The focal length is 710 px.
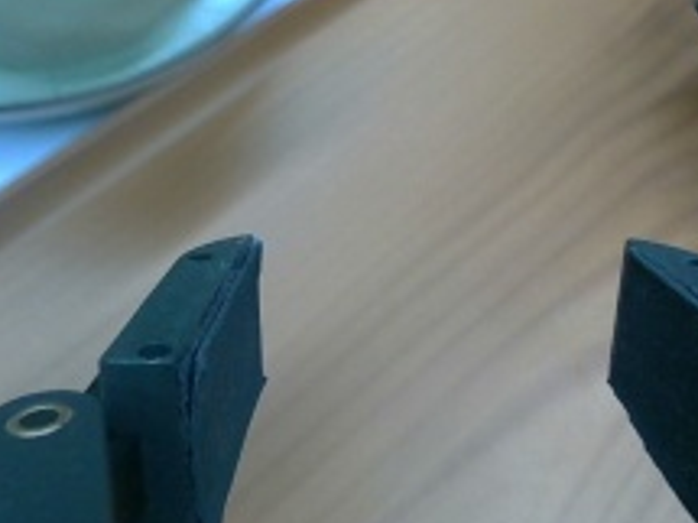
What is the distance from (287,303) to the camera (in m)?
0.187

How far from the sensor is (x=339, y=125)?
0.209 m

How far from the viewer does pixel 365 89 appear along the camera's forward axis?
215mm

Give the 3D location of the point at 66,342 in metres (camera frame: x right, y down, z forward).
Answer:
(-0.069, 0.020, 0.174)

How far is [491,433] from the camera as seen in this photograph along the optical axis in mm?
184

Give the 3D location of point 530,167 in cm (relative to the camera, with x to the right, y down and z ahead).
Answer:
(5.6, -2.9, 21.5)

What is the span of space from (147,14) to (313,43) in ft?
0.187

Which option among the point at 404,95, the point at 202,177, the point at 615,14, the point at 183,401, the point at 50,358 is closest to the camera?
the point at 183,401

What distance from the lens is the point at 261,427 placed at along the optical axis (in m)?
0.175

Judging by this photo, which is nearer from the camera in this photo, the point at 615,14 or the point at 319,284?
the point at 319,284

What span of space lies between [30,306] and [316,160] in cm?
8.5

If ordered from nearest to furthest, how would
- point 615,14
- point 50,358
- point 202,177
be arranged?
1. point 50,358
2. point 202,177
3. point 615,14

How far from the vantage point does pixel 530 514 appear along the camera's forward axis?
17.8 centimetres

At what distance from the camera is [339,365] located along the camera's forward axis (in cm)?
18.4

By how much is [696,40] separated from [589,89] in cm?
5.2

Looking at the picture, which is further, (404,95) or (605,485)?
(404,95)

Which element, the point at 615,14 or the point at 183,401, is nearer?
the point at 183,401

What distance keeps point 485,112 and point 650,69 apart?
0.215 ft

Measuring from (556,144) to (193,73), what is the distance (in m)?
0.112

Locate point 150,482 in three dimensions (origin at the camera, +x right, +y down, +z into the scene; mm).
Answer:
(-20, 23, 73)

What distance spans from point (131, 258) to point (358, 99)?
0.082m

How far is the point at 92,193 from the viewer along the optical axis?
18.8cm

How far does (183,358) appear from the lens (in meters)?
0.071
